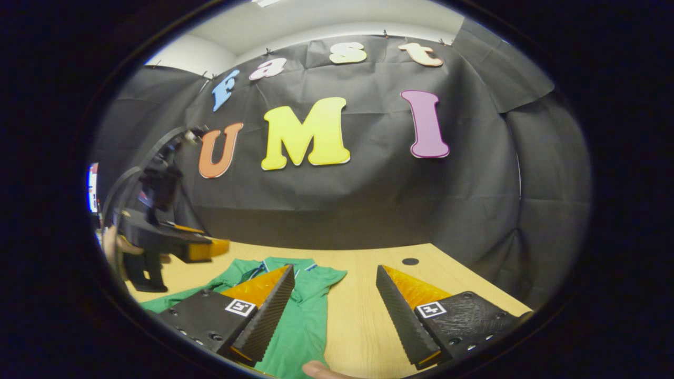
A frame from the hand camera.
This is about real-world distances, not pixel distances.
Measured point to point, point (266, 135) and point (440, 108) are 0.72 m apart.
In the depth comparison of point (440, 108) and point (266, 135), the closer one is point (440, 108).
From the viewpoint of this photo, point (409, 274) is 0.38 m away.
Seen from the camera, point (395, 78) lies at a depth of 0.53 m.
